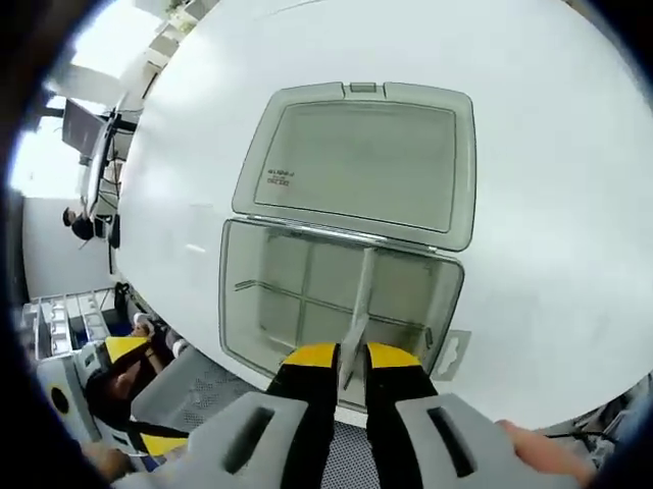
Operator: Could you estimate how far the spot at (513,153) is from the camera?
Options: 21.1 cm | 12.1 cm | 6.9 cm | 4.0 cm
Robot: 12.1 cm
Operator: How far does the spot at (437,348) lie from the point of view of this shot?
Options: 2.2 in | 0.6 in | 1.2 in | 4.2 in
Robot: 4.2 in
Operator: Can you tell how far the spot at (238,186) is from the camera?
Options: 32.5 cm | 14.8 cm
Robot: 14.8 cm
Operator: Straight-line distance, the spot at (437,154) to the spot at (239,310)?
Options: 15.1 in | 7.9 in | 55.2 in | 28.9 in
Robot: 7.9 in
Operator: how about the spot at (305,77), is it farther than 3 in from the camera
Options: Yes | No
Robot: Yes
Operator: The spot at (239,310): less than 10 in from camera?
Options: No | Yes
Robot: Yes
